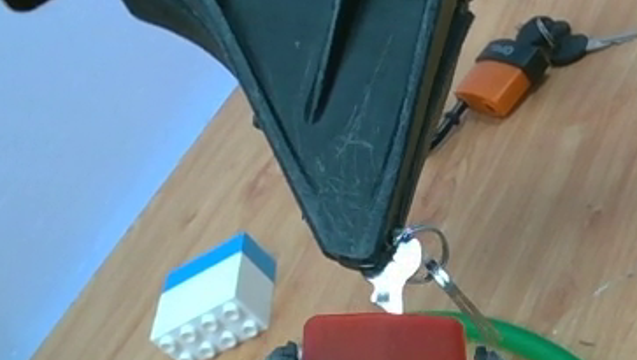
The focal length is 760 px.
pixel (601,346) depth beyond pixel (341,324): 13.6 cm.
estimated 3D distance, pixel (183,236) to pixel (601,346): 37.7 cm.
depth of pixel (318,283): 44.1 cm.
